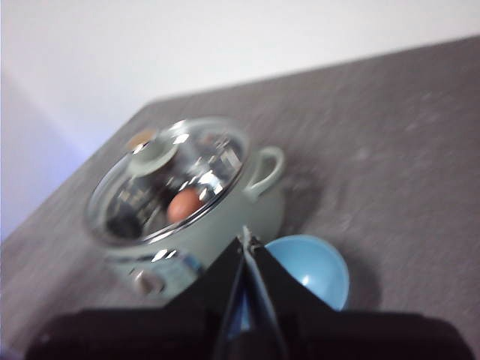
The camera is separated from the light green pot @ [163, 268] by 0.37 m.
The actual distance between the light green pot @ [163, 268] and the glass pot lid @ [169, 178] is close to 0.19 m.
